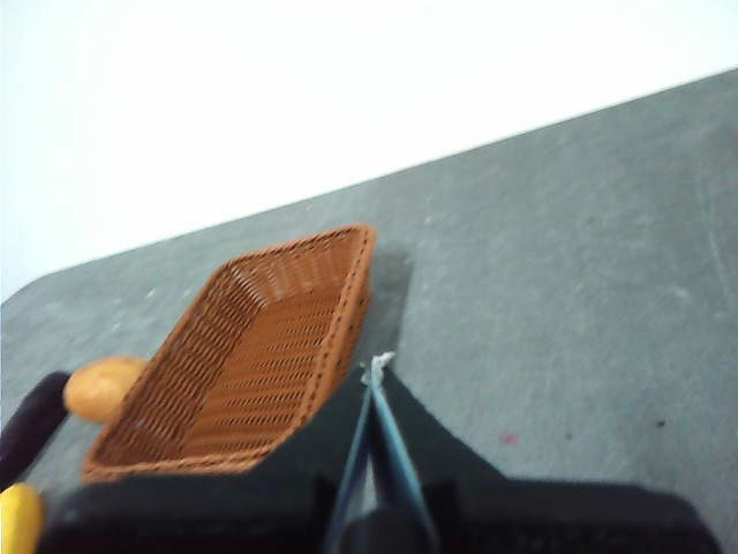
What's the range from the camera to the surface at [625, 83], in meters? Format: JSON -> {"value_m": 0.672}
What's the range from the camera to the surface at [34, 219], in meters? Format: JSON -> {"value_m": 0.935}
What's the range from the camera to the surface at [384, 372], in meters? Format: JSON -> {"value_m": 0.123}
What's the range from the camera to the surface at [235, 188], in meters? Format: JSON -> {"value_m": 0.846}
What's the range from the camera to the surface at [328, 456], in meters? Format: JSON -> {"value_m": 0.084}
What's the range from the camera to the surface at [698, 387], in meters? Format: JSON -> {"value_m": 0.320}
